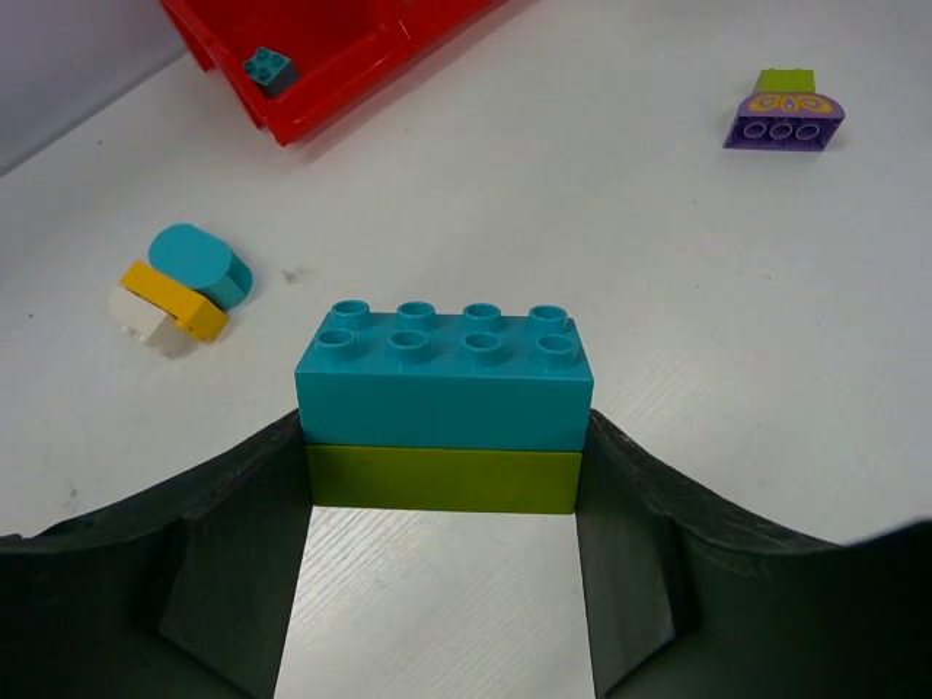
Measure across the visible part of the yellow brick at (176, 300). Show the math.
Physical size ≈ 7.0 cm
Edges: (131, 267), (219, 332)
Size in pixels = √((219 - 131)² + (332 - 267)²) = 109 px
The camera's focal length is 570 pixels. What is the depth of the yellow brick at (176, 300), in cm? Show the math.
Depth = focal length × physical size / size in pixels = 570 × 7.0 / 109 = 36.6 cm
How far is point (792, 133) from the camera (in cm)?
37.0
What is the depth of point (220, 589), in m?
0.09
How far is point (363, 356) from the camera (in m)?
0.12
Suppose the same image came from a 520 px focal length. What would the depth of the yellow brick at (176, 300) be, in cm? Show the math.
Depth = focal length × physical size / size in pixels = 520 × 7.0 / 109 = 33.4 cm
